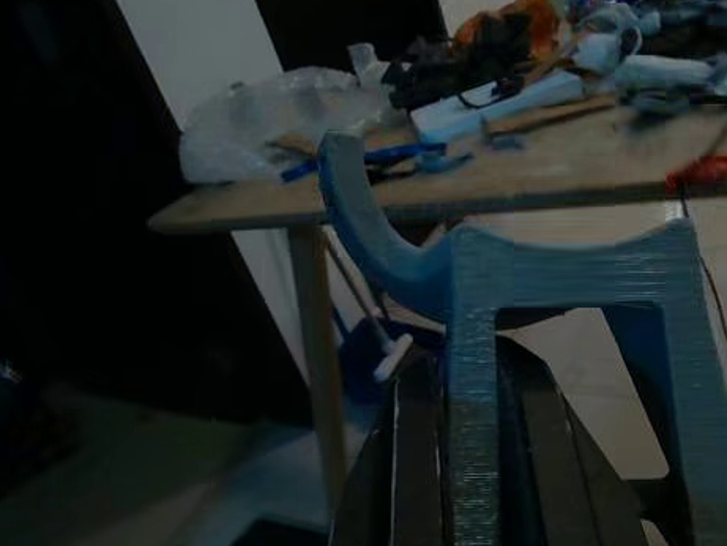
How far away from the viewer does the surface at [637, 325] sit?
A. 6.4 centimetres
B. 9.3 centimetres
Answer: B. 9.3 centimetres
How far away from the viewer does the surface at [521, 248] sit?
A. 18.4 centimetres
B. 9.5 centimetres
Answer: B. 9.5 centimetres
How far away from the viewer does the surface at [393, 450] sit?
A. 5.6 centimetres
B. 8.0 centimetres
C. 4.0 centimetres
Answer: B. 8.0 centimetres
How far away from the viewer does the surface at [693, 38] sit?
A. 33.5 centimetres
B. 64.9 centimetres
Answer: B. 64.9 centimetres
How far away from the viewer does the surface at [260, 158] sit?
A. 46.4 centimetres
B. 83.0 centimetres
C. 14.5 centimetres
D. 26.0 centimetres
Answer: B. 83.0 centimetres
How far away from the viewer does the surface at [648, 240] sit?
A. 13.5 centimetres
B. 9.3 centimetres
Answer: B. 9.3 centimetres
